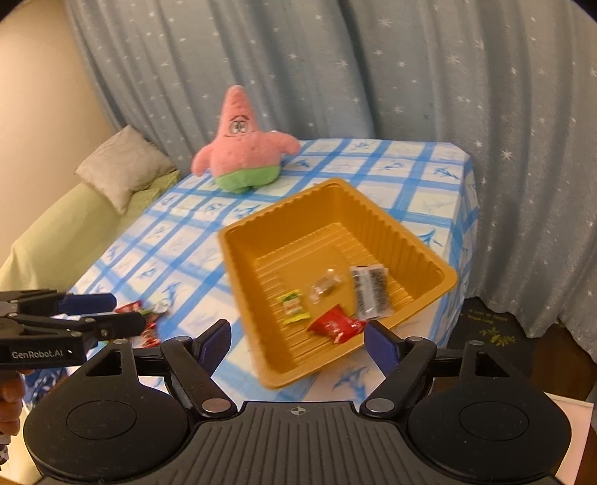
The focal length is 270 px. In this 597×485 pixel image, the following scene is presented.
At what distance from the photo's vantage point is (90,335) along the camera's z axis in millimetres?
144

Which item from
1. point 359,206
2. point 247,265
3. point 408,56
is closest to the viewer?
point 359,206

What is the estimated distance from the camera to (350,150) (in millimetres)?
666

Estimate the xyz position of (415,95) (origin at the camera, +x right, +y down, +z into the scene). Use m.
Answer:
(0.311, -0.426, 0.598)

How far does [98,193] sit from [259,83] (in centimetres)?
104.8

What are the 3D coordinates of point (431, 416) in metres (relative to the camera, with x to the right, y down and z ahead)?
(0.030, 0.035, 0.050)

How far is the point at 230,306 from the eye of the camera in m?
0.396

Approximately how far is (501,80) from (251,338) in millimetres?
741

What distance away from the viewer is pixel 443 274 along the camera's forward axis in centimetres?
25.1

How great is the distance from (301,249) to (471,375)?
377 millimetres

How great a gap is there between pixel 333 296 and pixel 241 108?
1.507 feet

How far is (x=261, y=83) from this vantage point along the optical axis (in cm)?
77.5

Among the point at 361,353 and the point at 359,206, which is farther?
the point at 359,206

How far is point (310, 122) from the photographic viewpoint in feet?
2.858

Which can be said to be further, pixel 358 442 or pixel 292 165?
pixel 292 165

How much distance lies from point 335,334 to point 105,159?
149.4 centimetres

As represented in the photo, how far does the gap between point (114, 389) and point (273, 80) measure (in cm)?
93.3

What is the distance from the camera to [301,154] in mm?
724

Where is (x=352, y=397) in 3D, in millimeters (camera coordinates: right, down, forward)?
(55, 139, 253)

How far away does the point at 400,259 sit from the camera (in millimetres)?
318

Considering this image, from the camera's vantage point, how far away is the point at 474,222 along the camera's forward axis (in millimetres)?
580

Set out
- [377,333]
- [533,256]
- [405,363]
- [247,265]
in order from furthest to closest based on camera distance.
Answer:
[533,256], [247,265], [377,333], [405,363]

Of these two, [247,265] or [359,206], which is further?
[247,265]
